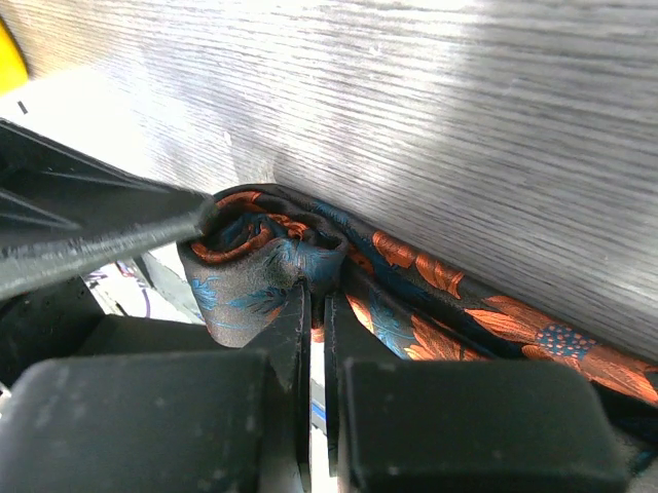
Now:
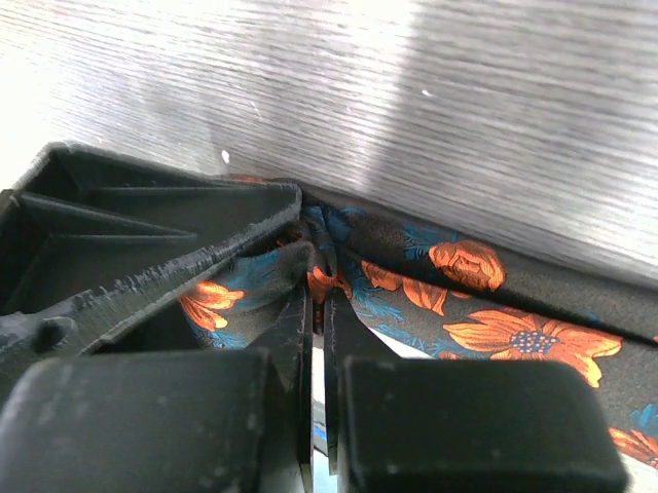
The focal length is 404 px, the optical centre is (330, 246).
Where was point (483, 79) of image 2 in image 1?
[424, 28]
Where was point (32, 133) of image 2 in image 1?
[101, 126]
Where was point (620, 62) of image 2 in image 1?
out of view
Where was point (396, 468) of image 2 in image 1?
on the gripper
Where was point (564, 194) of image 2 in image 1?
[531, 162]
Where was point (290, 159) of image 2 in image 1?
[276, 138]
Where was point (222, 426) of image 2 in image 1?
on the gripper
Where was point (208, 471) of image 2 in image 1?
on the gripper
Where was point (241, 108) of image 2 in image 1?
[231, 87]
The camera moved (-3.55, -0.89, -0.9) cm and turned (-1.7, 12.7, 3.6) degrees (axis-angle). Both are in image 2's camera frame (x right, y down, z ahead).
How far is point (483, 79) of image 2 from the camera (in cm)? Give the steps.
In image 1: (424, 28)
Lens distortion: small
Corrected for the turn = (424, 28) rotated by (1.7, -12.7, -3.6) degrees = (320, 15)
Disparity in x = 320 - 483 = -163 px
Pixels from centre = 320 - 330 = -10 px
Depth = (focal length * move right - pixels from centre * move ahead) / disparity = (404 * (-3.55) - (-10) * (-0.9)) / (-163) = (-1434.2 - 9) / (-163) = -1443.2 / (-163) = 8.9 cm
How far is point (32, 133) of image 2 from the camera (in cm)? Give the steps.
In image 1: (101, 126)
Lens distortion: small
Corrected for the turn = (101, 126) rotated by (1.7, -12.7, -3.6) degrees = (-50, 111)
Disparity in x = -50 - 32 = -82 px
Pixels from centre = -50 - 330 = -380 px
Depth = (focal length * move right - pixels from centre * move ahead) / disparity = (404 * (-3.55) - (-380) * (-0.9)) / (-82) = (-1434.2 - 342) / (-82) = -1776.2 / (-82) = 21.7 cm
